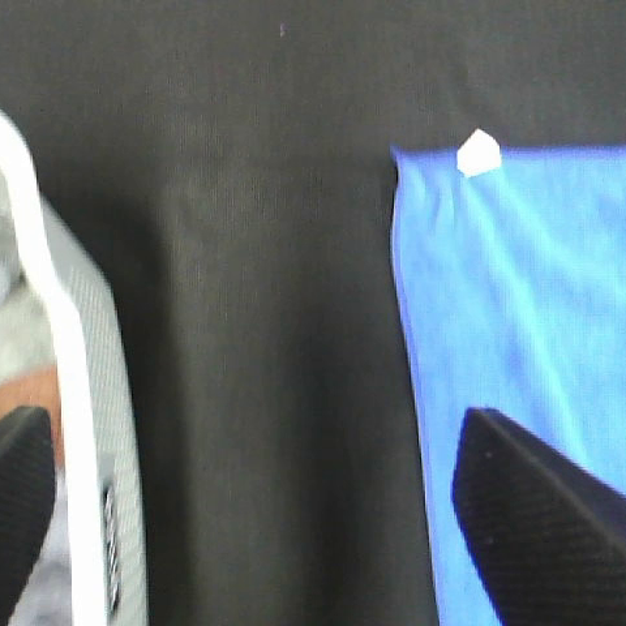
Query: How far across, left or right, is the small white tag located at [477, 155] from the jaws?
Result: 0.157 m right.
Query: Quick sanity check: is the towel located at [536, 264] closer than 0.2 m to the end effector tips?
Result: No.
